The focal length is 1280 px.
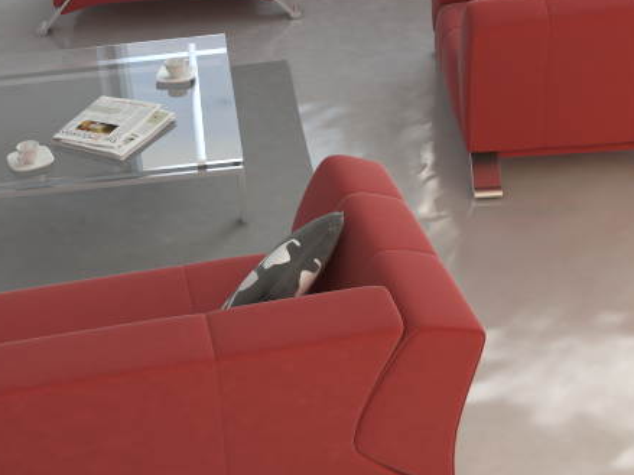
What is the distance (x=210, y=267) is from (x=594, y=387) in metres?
1.14

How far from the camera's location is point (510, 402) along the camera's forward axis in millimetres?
3701

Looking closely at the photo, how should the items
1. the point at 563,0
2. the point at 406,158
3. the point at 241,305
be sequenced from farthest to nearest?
the point at 406,158
the point at 563,0
the point at 241,305

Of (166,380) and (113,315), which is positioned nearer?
(166,380)

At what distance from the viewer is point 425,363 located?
113 inches

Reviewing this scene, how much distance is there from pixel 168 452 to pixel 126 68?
2.45 m

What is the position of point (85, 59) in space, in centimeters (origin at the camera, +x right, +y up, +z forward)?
(-94, 72, 512)

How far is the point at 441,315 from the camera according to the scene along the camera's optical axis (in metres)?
2.85

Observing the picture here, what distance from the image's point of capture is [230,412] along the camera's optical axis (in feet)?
9.33

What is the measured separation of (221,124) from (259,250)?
506mm

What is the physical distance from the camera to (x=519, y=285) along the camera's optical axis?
417 centimetres

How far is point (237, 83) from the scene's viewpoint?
5.51 metres

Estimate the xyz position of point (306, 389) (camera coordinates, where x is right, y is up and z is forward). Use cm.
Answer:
(-2, -33, 284)

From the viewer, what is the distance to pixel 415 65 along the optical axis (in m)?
5.58

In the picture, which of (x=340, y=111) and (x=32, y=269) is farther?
(x=340, y=111)

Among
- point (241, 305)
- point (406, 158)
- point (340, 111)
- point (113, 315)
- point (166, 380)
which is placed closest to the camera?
point (166, 380)

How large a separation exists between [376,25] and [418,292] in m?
3.25

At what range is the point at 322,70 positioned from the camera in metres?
5.59

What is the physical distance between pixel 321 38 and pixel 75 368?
3421mm

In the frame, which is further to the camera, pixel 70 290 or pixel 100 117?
pixel 100 117

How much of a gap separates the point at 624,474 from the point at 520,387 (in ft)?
1.37

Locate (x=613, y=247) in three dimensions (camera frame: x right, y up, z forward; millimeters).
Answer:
(976, -29, 4325)

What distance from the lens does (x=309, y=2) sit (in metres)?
6.25
